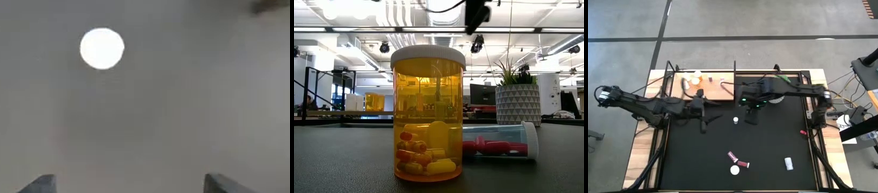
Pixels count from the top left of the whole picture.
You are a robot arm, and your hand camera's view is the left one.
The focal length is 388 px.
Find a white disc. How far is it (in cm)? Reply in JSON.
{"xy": [102, 49], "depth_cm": 32.4}
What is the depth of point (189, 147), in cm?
33.0
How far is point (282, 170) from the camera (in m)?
0.331
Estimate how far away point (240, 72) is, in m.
0.325
